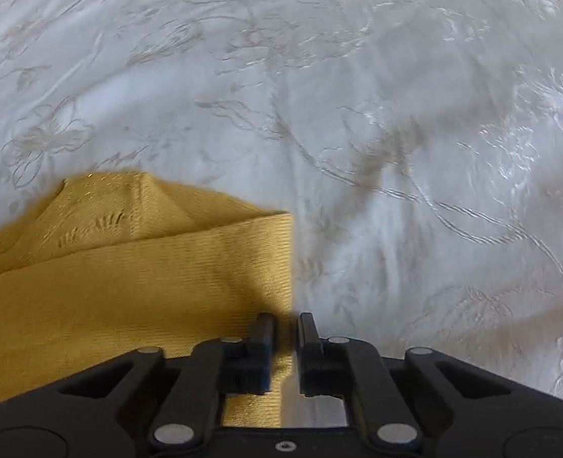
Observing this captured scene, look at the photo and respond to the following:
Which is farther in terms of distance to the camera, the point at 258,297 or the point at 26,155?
the point at 26,155

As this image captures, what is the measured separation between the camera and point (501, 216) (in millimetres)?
148

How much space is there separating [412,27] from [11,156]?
0.913ft

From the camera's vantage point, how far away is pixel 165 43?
0.227 meters

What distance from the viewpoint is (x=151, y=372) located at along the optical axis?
0.078m

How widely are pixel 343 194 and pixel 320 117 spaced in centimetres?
4.6

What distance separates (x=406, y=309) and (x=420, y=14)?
0.659 ft

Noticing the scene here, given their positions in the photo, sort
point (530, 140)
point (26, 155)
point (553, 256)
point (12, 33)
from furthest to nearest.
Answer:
point (12, 33) > point (26, 155) > point (530, 140) > point (553, 256)

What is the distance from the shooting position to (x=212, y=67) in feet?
0.684

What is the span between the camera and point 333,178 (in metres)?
0.167

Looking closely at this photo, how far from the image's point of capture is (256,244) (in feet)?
0.493

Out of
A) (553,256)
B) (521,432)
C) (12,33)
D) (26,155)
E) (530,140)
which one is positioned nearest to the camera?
(521,432)

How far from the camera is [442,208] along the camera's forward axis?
154mm

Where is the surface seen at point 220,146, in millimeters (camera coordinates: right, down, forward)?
(-30, -41, 181)

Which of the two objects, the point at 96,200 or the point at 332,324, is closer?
the point at 332,324

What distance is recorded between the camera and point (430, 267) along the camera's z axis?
145mm

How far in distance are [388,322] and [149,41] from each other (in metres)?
0.234

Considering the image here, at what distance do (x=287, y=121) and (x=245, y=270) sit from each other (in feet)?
0.265

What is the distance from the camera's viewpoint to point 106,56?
231 millimetres

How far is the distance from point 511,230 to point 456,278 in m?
0.036

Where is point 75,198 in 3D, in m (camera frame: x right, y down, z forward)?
(-0.105, -0.016, 0.172)

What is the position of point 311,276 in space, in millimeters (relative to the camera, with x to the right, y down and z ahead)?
(12, 19, 151)

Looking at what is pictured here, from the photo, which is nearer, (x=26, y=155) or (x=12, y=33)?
(x=26, y=155)
